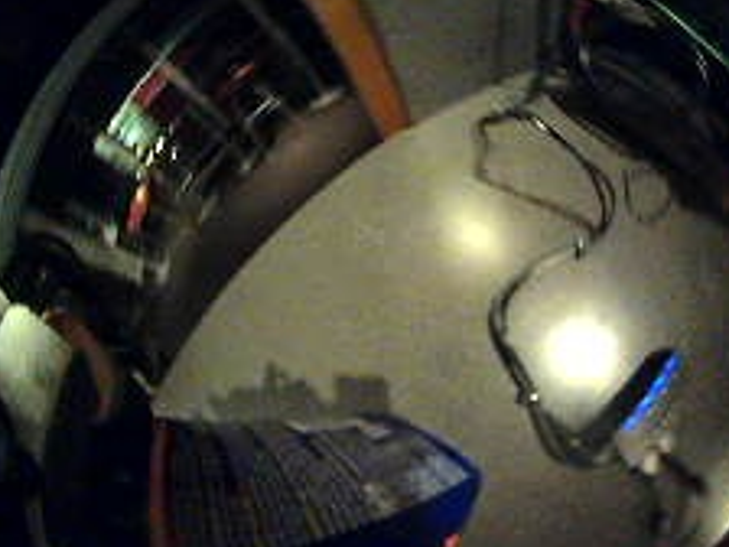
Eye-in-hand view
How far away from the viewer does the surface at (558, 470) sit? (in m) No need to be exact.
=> 0.11 metres
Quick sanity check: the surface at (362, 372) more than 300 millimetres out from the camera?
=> No
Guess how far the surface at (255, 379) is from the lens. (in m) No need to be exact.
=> 0.25 metres
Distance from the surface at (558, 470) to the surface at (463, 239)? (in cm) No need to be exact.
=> 20 centimetres
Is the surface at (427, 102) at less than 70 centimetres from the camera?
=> Yes
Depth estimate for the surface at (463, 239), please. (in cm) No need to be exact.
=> 21 centimetres
